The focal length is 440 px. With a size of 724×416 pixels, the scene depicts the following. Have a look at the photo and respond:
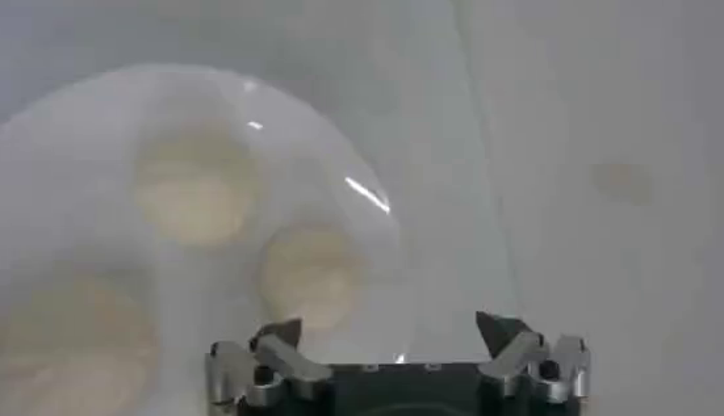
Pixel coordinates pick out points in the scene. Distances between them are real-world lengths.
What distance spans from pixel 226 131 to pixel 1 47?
0.137 meters

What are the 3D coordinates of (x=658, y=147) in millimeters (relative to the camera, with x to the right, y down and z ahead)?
(283, -58, 407)

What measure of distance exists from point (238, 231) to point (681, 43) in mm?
423

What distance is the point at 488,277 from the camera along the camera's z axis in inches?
19.69

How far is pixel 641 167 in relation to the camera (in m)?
0.419

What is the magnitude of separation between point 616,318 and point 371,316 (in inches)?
10.49

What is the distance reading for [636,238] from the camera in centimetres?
42.4

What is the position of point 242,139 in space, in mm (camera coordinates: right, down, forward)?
(-91, -52, 337)

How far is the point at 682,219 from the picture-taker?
1.294ft

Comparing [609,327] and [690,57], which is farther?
[609,327]

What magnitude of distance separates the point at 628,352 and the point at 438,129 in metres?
0.311

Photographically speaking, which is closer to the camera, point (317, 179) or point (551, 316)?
point (317, 179)

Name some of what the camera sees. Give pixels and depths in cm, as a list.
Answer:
- plate (342,173): 37.8 cm

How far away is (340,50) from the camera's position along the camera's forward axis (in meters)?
0.438

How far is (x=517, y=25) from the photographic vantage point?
0.514 m

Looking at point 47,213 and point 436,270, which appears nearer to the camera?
point 47,213

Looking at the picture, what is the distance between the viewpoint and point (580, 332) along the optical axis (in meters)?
0.471

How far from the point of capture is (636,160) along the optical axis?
1.386ft
